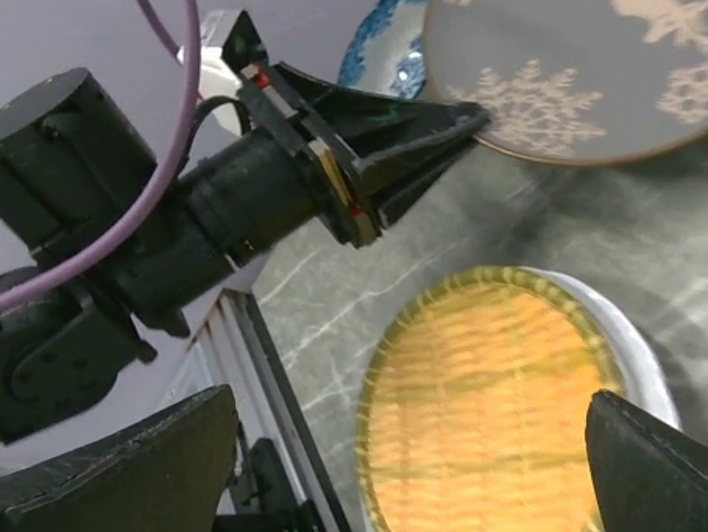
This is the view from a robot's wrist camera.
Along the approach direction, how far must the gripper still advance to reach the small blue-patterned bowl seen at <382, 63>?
The small blue-patterned bowl seen at <382, 63>: 39.4 centimeters.

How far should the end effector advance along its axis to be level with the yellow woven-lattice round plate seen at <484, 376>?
11.5 centimeters ahead.

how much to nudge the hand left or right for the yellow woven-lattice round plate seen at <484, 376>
For the yellow woven-lattice round plate seen at <484, 376>: 3.5 centimeters right.

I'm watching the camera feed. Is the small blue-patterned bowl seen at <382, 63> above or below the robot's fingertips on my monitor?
In the picture, the small blue-patterned bowl seen at <382, 63> is above the robot's fingertips.

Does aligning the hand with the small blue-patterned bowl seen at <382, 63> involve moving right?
no

